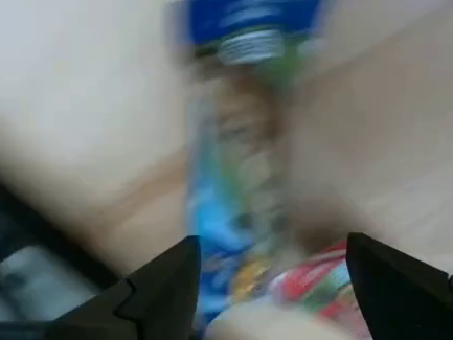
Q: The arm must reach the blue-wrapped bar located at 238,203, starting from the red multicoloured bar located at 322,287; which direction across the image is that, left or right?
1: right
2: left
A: 2
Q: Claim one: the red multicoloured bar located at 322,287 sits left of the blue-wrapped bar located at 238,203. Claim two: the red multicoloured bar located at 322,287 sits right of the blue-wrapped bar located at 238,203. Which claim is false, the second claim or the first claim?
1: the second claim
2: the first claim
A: 2
